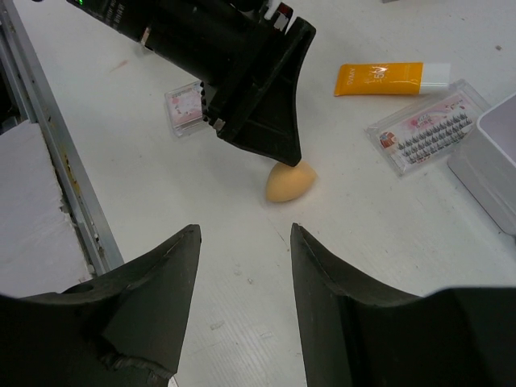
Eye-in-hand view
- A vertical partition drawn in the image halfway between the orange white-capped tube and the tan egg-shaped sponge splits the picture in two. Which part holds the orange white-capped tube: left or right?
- Right
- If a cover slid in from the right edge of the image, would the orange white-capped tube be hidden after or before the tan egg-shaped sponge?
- Before
